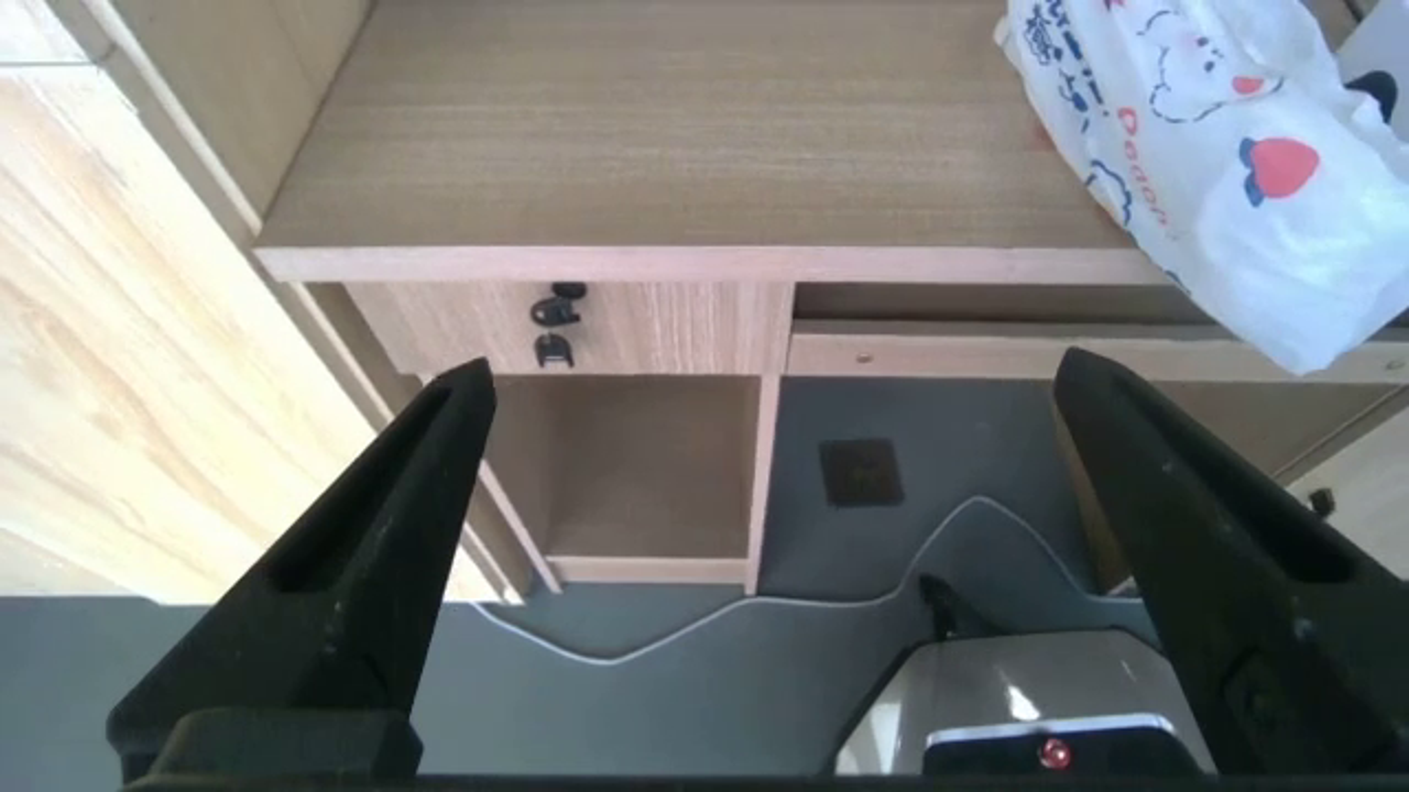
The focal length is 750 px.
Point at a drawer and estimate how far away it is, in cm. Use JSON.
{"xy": [657, 328], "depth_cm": 53.1}
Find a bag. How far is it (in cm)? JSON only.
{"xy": [1236, 157], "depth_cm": 34.6}
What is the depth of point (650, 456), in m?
1.07
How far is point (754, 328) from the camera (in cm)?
53.1
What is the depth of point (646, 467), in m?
1.06
